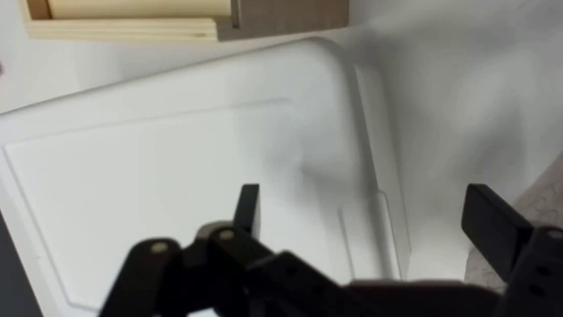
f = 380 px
Prompt: I need to know: is the lid at (164, 174) over 40 centimeters from the camera?
Response: no

Prompt: what is the distance from camera to the surface at (101, 163) minus the distance to the surface at (470, 189)
Response: 10.6 centimeters farther.

Prompt: Could you estimate how far the surface at (339, 291) is from the camera?
Response: Approximately 8.5 centimeters.

Prompt: camera to the surface at (0, 142) longer than camera to the surface at (122, 52)?
Response: no

Prompt: I need to know which of the surface at (240, 147) and the surface at (315, 95) is farther from the camera.
Response: The farther one is the surface at (240, 147).

